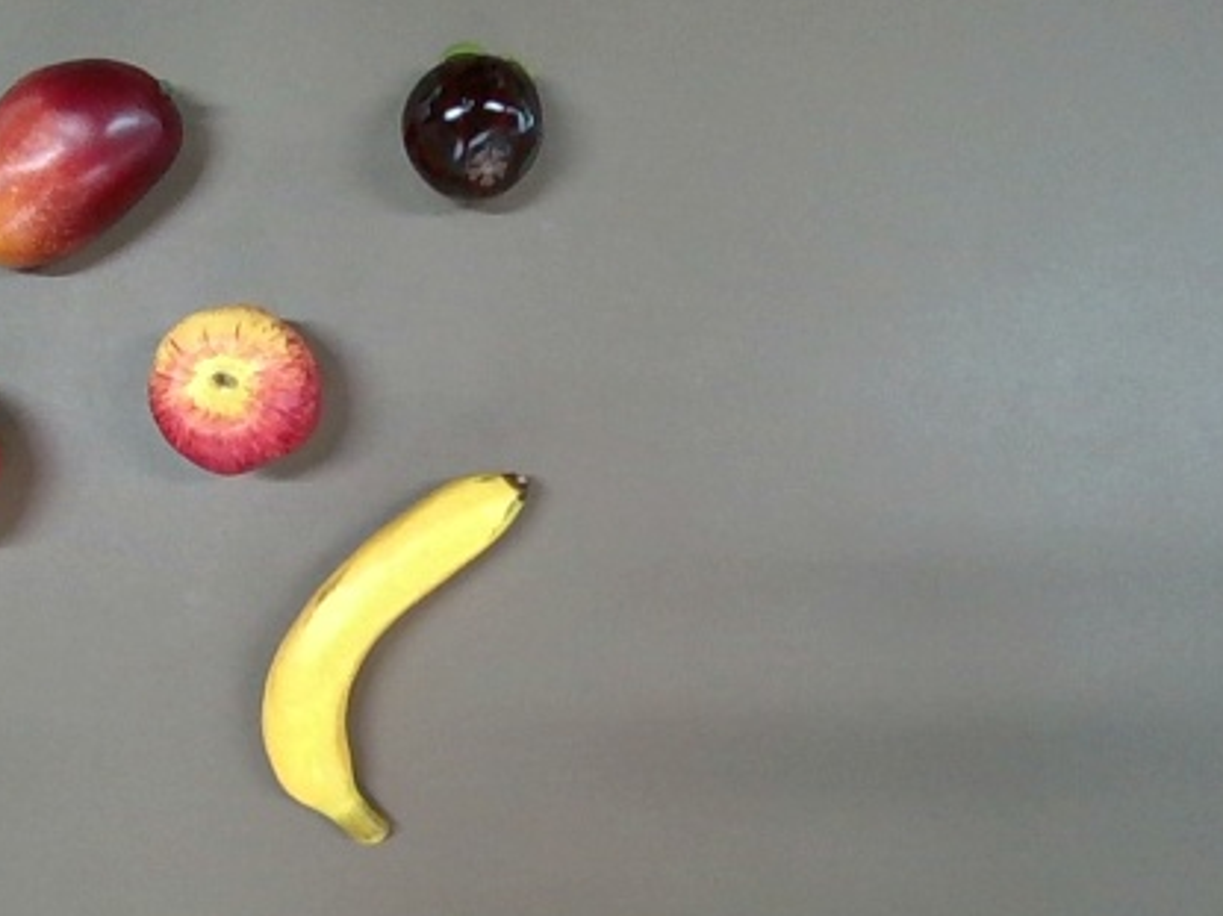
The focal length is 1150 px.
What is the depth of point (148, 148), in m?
0.492
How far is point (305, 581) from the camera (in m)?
0.556
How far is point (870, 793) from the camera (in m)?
0.561
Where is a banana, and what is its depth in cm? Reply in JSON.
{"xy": [369, 622], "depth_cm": 52.2}
